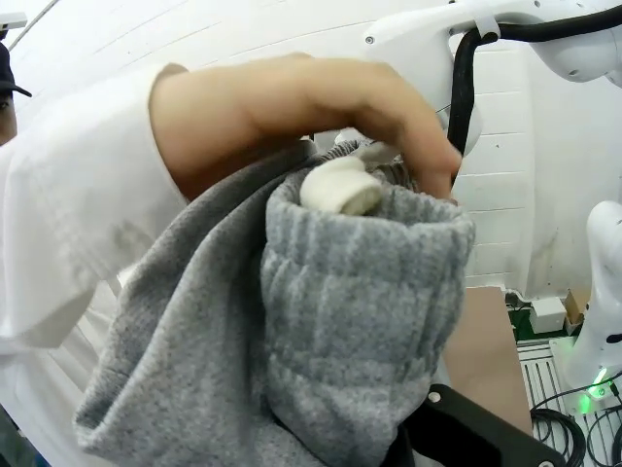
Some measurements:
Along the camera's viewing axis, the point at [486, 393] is 51.9 cm out.
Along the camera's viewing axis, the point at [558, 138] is 131.1 cm out.
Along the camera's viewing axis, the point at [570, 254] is 148.9 cm out.
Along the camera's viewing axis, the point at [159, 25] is 161.9 cm out.
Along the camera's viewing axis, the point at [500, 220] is 163.7 cm out.
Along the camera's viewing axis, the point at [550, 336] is 133.7 cm out.
